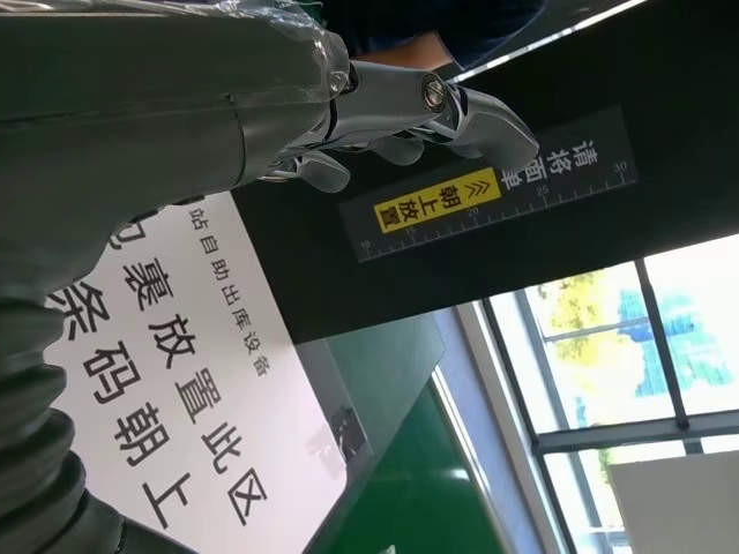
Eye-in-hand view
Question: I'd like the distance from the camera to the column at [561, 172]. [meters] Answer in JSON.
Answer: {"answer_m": 0.275}

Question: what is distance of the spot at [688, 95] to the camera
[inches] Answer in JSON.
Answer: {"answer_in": 9.4}

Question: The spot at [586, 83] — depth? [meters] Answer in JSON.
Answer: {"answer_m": 0.256}

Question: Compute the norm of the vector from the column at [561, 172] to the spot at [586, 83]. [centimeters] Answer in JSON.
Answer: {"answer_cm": 4.8}

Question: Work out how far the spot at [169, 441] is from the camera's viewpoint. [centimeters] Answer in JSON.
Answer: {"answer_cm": 27.7}

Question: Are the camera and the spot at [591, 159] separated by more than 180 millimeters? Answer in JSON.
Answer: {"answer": true}

